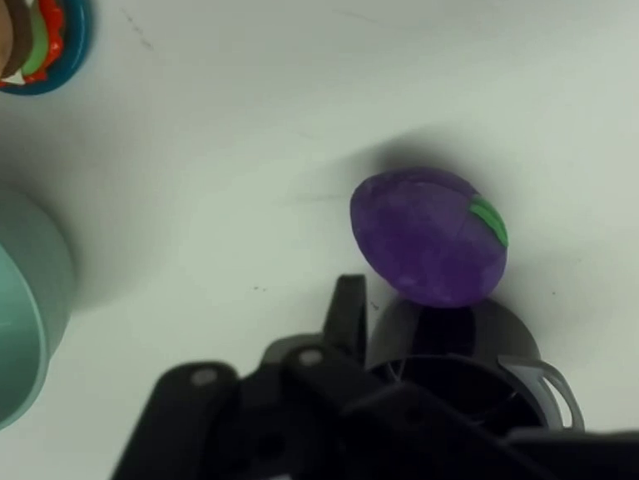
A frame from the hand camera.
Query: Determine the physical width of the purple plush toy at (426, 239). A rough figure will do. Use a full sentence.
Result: The real-world width of the purple plush toy at (426, 239) is close to 9 centimeters.
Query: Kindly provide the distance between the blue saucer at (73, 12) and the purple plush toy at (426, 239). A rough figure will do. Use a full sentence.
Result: The distance from the blue saucer at (73, 12) to the purple plush toy at (426, 239) is 23 centimeters.
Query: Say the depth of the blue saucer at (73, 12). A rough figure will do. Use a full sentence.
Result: The z-distance from the camera to the blue saucer at (73, 12) is 33 centimeters.
